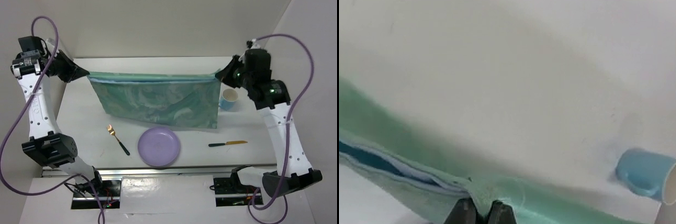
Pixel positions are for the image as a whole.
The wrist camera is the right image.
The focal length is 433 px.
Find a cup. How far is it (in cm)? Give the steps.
Location: (653, 172)
Opposite edges: (644, 195), (658, 154)
Span in pixels = sqrt((658 - 644)^2 + (195 - 154)^2) = 43 px
Physical span ≈ 7.8 cm
Distance = focal length * physical span / span in pixels = 433 * 7.8 / 43 = 78.5 cm
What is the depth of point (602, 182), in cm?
78.2
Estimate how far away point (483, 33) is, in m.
0.52
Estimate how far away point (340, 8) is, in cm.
40.5
